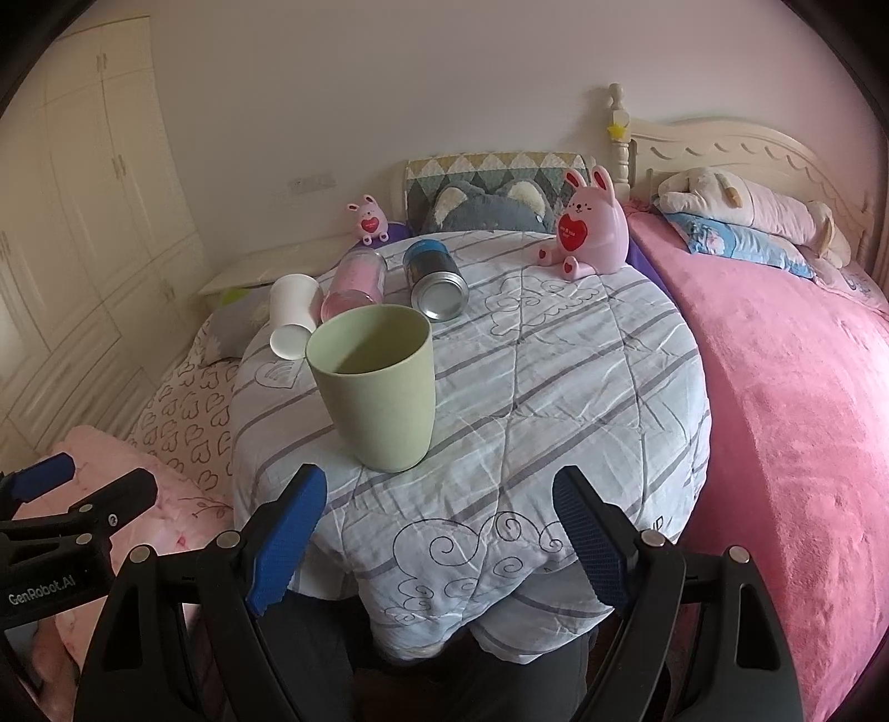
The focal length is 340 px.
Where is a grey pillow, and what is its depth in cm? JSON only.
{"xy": [517, 206], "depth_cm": 94.0}
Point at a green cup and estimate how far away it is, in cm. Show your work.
Location: (368, 359)
Endpoints: (365, 306), (377, 470)
Apparent span = sqrt((377 - 365)^2 + (470 - 306)^2) = 164 px
Real span: about 11.3 cm
Distance = focal length * real span / apparent span = 340 * 11.3 / 164 = 23.4 cm
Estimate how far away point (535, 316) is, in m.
0.36
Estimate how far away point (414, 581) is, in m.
0.21
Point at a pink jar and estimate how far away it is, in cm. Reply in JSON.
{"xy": [359, 276], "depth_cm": 36.0}
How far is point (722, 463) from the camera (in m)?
0.41
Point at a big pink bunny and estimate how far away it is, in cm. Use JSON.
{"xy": [594, 236], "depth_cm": 38.3}
